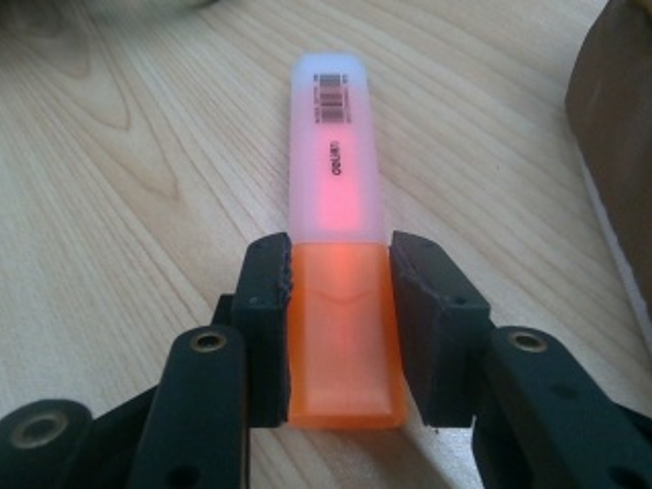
* **the orange highlighter at pixel (x=343, y=341) span across:** 0.02 m
* **the orange highlighter at pixel (x=343, y=341) camera range:** 0.09 m
